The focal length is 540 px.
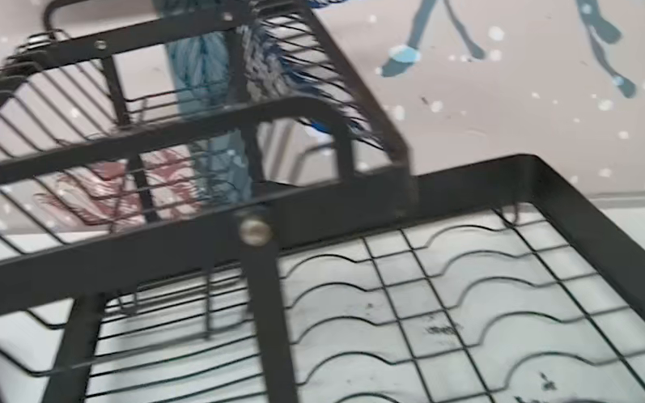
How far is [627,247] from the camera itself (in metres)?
0.411

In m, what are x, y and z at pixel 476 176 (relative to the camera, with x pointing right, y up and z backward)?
(0.139, 0.024, -0.508)

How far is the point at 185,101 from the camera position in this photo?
1.937 feet

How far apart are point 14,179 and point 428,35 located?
450 mm

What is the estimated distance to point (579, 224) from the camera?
1.503 feet

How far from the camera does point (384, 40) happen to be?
535mm

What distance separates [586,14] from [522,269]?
229 mm

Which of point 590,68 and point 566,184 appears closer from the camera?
point 566,184

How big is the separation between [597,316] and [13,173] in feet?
1.319

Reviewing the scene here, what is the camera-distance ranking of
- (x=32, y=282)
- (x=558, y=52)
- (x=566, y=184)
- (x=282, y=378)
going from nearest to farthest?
(x=32, y=282)
(x=282, y=378)
(x=566, y=184)
(x=558, y=52)

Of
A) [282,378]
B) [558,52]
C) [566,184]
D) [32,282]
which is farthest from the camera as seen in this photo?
[558,52]

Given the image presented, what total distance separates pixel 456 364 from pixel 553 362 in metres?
0.064

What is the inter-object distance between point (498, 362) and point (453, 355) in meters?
0.029

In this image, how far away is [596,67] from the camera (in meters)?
0.523

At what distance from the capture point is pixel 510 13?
1.662ft

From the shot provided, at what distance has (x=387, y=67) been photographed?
1.802ft

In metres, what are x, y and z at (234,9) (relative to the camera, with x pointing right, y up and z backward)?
(-0.066, 0.134, -0.387)

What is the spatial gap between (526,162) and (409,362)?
0.210 meters

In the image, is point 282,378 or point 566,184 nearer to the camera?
point 282,378

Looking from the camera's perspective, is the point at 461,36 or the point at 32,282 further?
the point at 461,36

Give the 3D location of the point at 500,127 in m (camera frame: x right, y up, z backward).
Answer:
(0.181, 0.074, -0.567)

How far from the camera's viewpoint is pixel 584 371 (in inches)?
15.37

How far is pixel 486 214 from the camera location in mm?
522
